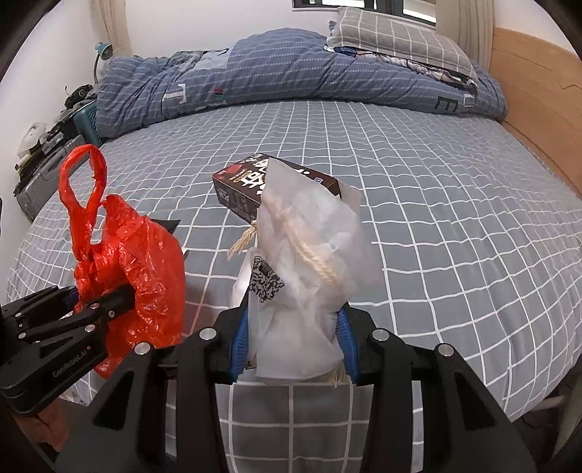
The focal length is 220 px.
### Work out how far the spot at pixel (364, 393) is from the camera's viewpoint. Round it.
15 cm

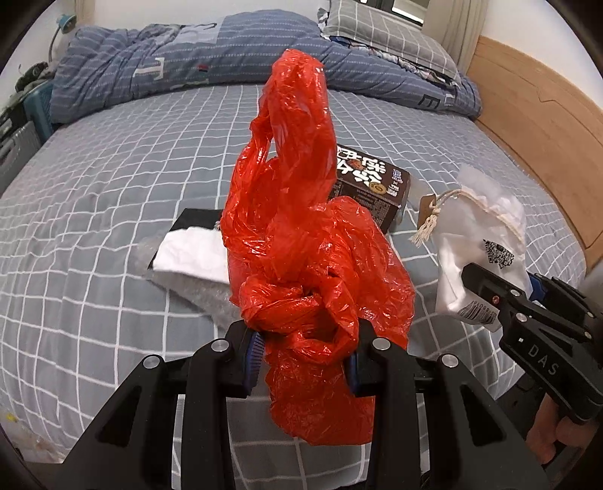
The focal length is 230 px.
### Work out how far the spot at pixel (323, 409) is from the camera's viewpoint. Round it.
9 cm

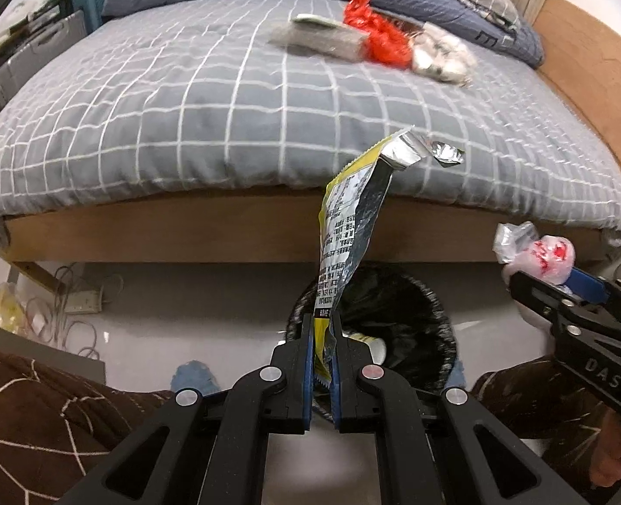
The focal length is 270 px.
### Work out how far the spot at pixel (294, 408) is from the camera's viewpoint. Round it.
7 cm

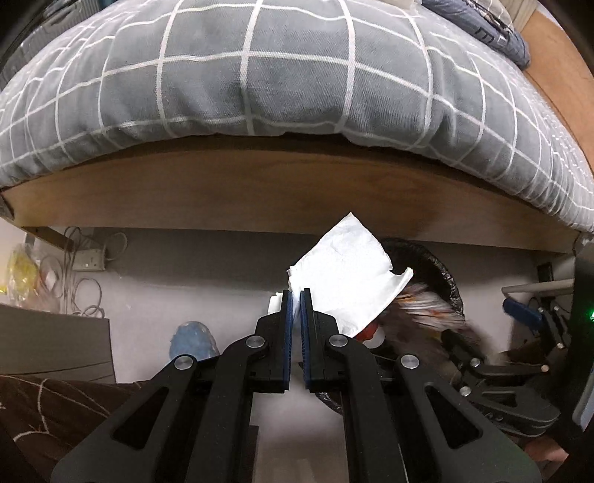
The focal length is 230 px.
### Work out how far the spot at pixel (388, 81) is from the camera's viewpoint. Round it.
8 cm

